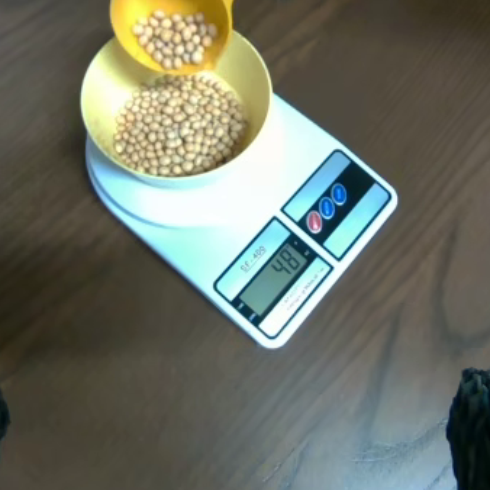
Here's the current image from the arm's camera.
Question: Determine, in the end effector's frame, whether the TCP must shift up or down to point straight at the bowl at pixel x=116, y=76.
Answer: up

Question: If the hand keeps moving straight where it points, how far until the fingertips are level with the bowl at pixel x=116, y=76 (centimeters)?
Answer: around 26.3cm

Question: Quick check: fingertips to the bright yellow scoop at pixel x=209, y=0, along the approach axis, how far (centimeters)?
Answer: around 20.4cm

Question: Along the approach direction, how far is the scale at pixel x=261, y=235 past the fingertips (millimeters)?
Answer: around 225mm

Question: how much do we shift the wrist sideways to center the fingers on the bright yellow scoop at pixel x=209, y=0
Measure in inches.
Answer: left by 0.5in

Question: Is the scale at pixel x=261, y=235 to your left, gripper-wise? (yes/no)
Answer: no

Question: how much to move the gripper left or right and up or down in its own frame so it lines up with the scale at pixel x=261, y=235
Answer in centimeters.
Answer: right by 2.1cm and down by 7.0cm

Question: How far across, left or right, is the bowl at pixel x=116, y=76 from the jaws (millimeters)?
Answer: left by 78mm

